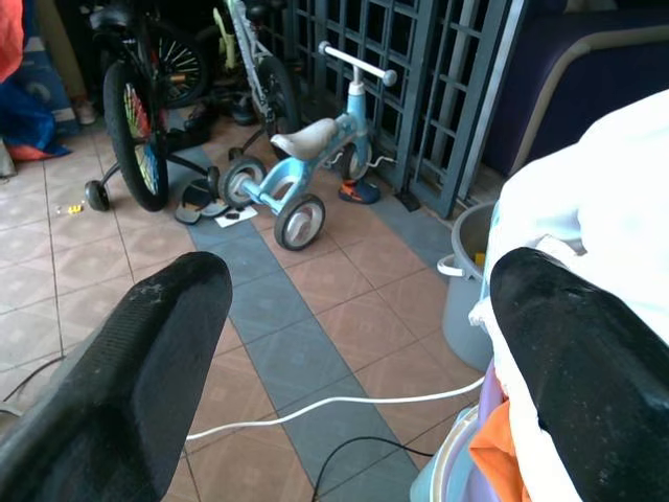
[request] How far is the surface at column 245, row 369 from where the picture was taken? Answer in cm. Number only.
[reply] 95.6
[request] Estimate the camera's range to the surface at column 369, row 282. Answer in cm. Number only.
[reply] 114.3
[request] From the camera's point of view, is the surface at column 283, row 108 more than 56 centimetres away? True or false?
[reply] true
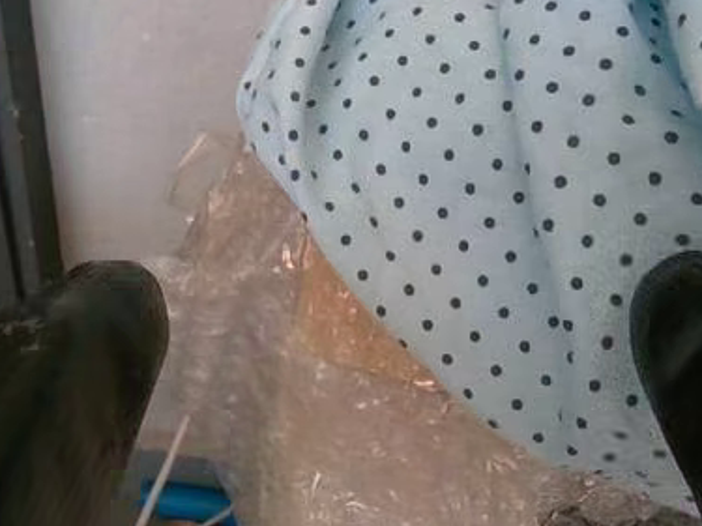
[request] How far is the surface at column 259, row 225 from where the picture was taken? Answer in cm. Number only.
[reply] 16.4
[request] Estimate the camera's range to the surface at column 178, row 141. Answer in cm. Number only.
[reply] 75.4
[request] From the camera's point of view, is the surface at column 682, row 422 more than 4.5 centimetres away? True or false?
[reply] true
